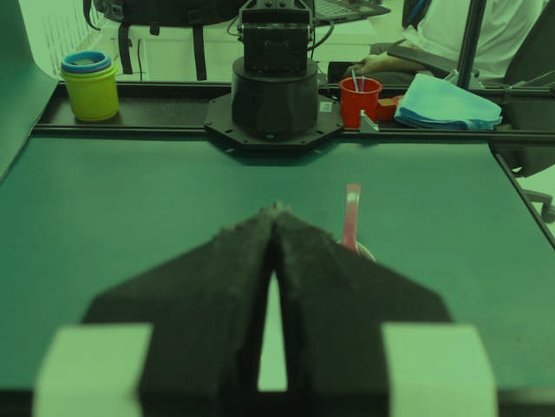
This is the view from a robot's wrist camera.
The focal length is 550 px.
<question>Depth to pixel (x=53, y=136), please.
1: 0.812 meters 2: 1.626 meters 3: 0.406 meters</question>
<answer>1: 0.812 meters</answer>
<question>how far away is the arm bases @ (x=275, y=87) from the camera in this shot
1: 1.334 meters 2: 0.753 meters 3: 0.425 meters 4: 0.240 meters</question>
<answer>2: 0.753 meters</answer>
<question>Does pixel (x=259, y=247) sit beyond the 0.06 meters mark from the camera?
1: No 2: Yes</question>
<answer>2: Yes</answer>
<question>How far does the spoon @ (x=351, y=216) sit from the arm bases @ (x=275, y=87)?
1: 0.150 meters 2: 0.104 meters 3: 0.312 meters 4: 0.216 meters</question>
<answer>3: 0.312 meters</answer>
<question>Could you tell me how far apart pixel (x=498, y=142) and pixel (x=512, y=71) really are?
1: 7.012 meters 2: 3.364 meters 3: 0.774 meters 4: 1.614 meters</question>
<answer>3: 0.774 meters</answer>
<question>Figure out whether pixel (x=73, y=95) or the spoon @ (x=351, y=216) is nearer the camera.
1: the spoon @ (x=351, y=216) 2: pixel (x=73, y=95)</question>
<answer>1: the spoon @ (x=351, y=216)</answer>
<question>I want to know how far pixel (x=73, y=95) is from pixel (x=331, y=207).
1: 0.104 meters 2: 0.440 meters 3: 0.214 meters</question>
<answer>2: 0.440 meters</answer>
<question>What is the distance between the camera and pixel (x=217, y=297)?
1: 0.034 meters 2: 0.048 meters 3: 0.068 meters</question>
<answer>3: 0.068 meters</answer>
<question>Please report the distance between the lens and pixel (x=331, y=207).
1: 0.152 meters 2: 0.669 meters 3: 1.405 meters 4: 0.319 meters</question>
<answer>2: 0.669 meters</answer>
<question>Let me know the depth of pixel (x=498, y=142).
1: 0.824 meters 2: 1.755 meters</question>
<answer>1: 0.824 meters</answer>
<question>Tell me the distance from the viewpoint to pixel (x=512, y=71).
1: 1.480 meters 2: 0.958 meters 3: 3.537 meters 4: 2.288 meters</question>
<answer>1: 1.480 meters</answer>
